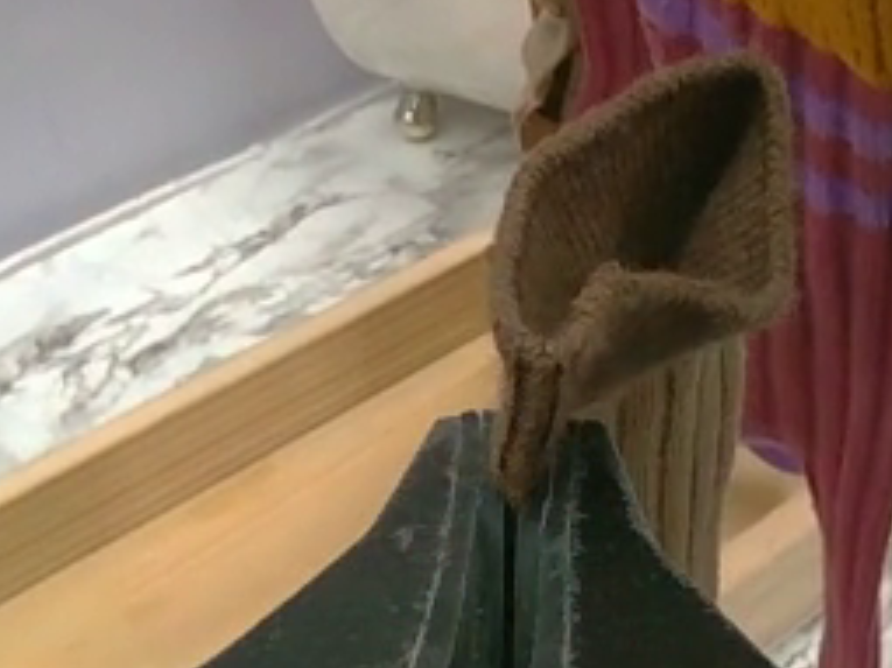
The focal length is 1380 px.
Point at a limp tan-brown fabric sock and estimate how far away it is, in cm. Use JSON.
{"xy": [645, 236], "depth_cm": 14.6}
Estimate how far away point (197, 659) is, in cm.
52.9
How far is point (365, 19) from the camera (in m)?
0.741
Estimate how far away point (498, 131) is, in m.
0.818
